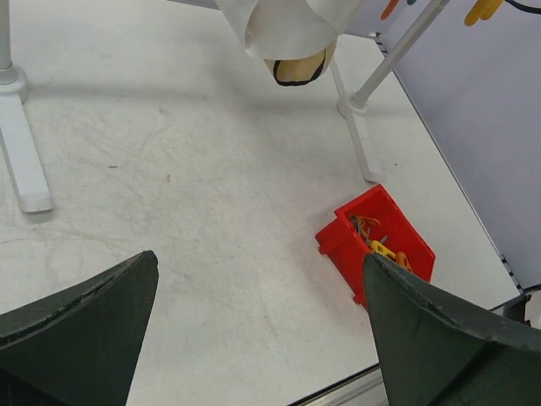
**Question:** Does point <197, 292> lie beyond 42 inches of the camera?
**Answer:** Nope.

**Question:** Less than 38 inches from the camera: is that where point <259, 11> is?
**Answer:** Yep.

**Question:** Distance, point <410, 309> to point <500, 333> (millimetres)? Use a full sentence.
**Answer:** The distance separating point <410, 309> and point <500, 333> is roughly 27 millimetres.

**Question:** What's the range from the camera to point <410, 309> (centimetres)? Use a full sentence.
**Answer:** Point <410, 309> is at a depth of 9.7 centimetres.

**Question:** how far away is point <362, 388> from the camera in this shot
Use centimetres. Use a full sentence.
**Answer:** Point <362, 388> appears at a camera distance of 50.8 centimetres.

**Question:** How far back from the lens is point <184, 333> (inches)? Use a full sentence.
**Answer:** In camera coordinates, point <184, 333> has a depth of 17.4 inches.

